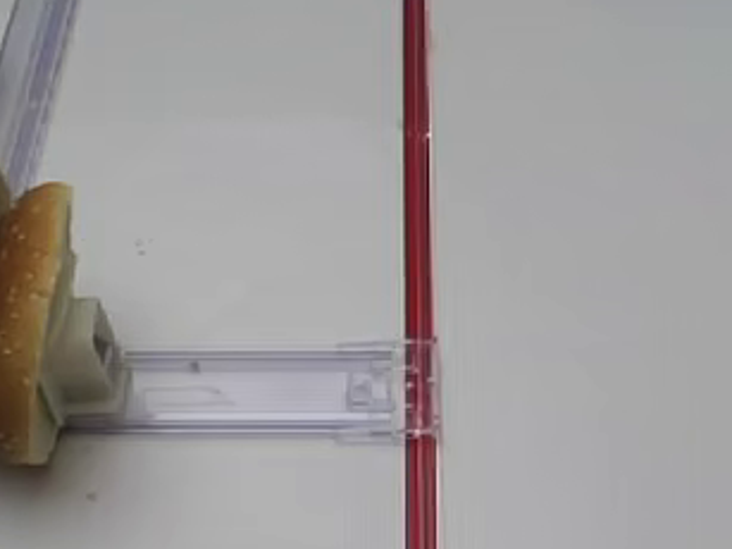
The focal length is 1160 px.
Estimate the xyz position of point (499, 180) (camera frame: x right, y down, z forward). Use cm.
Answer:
(5.2, -3.6, 45.5)

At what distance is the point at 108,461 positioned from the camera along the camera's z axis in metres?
0.374

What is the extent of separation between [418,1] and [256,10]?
0.072m

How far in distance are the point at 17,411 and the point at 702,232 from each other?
0.828 ft

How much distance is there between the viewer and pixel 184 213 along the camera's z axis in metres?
0.447

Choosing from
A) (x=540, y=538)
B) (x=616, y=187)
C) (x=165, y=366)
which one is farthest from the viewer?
(x=616, y=187)

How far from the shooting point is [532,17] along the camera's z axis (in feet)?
1.704

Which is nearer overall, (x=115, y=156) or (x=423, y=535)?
(x=423, y=535)

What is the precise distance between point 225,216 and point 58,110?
97 millimetres

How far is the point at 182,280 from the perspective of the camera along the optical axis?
0.424m

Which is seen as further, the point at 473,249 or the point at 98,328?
the point at 473,249

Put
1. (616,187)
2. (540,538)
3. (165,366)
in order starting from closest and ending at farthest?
(540,538) → (165,366) → (616,187)

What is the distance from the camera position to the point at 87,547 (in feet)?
1.166

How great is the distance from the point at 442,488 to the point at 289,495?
0.160 ft

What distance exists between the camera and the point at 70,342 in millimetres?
347

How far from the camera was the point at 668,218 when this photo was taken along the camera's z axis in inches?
17.30

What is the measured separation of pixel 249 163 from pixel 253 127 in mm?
21

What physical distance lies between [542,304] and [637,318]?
33 millimetres

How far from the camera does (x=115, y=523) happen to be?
0.361m

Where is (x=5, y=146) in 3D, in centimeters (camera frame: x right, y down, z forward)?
(-14.5, -5.1, 47.3)

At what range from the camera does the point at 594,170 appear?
17.96 inches

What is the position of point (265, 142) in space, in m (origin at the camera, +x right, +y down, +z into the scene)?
(-0.040, -0.053, 0.472)
